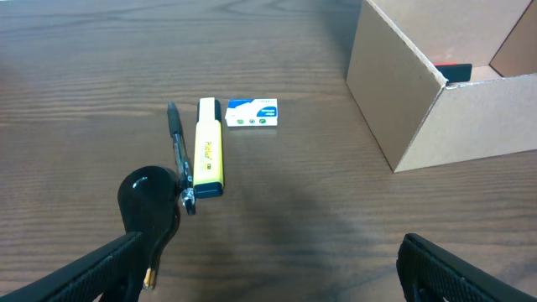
Compared with the jaws, the yellow highlighter at (207, 151) is off to the left.
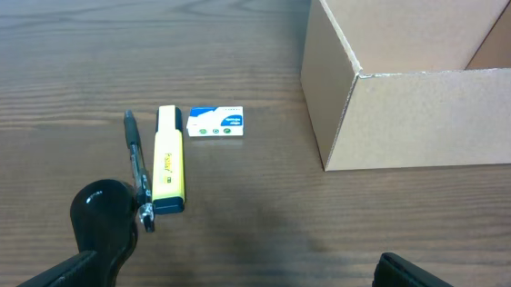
Compared with the jaws, the yellow highlighter at (167, 160) is off to the left.
